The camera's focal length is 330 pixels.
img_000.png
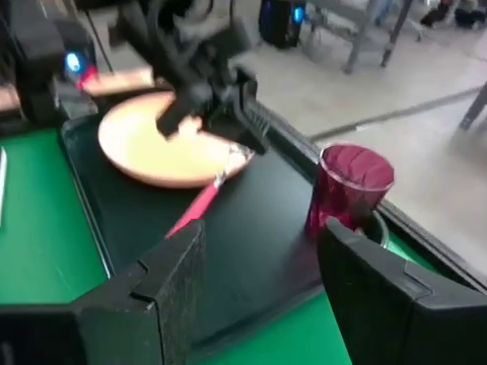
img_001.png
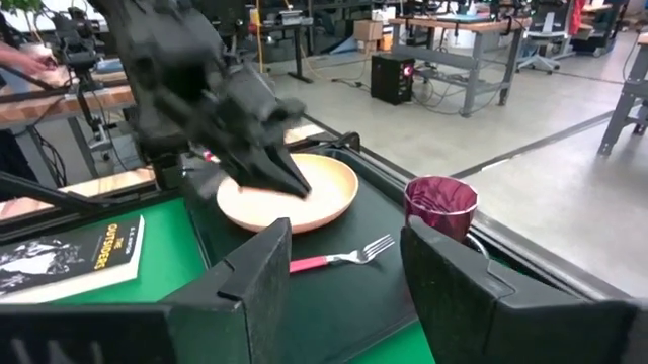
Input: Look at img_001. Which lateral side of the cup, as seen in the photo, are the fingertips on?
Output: left
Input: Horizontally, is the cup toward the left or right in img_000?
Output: right
